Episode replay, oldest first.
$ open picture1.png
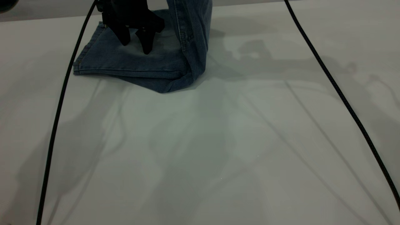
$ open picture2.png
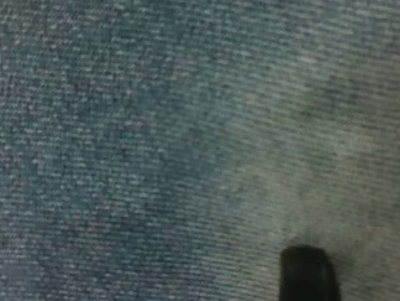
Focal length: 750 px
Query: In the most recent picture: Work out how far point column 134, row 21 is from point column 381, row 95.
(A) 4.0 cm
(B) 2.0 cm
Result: A
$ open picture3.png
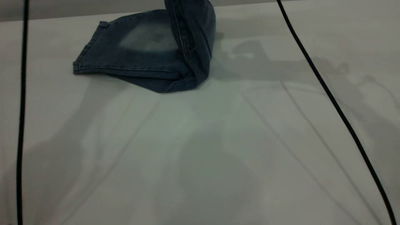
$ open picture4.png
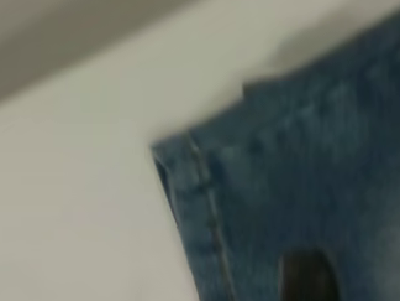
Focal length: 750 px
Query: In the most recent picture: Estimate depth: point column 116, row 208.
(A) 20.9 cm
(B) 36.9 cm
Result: B
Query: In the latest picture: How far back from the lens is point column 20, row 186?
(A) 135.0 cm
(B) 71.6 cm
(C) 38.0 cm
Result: C
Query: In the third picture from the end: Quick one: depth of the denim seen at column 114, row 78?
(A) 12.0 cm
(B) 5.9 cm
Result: A
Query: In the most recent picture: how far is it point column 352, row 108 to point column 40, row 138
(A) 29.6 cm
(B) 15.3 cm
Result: B
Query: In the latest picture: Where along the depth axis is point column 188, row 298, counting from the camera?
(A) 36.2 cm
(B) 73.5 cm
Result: A
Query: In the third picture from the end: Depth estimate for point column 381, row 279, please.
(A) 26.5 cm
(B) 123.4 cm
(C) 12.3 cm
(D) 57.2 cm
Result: C
